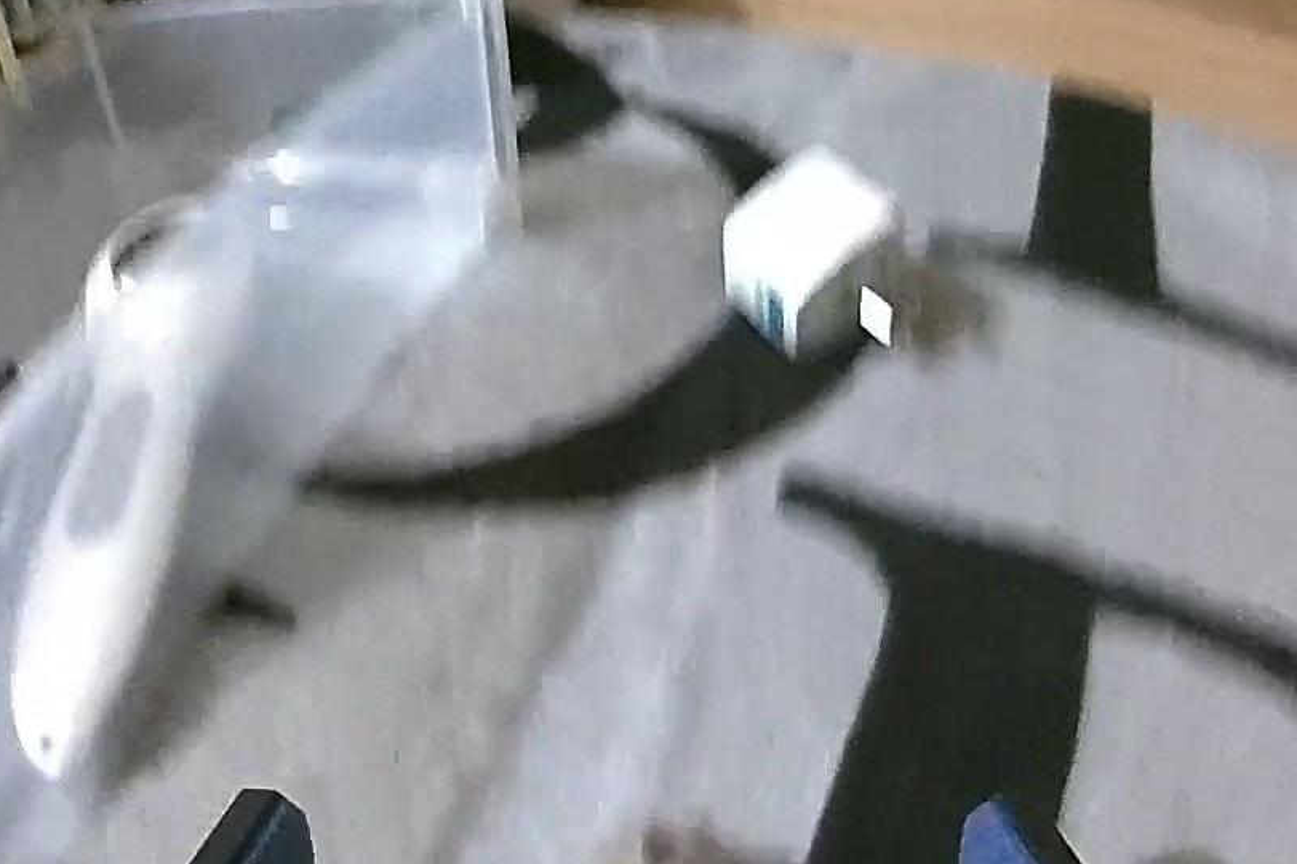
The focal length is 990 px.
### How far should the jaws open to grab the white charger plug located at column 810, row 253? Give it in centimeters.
4.2 cm

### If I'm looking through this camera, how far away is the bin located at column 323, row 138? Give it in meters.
0.186 m

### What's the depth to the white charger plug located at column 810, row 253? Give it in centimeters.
22.2 cm

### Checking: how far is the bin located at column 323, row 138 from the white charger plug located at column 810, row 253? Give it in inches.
4.5 in

